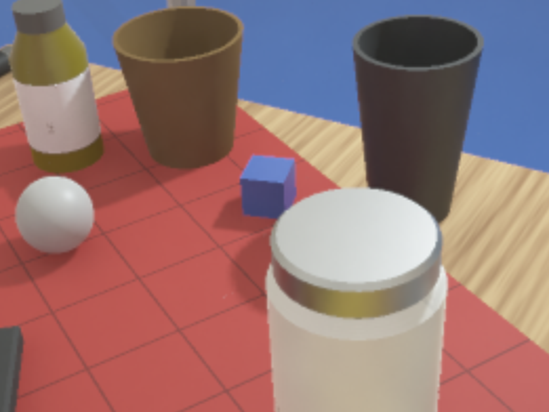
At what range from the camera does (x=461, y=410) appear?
405 millimetres

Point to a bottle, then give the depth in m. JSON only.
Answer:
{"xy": [53, 87], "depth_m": 0.552}

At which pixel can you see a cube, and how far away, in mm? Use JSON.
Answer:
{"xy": [268, 186], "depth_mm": 520}

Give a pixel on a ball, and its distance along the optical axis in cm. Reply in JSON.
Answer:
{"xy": [53, 215], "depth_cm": 48.8}

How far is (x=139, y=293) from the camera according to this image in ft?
1.58

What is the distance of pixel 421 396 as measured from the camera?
0.32m

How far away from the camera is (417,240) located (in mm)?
300
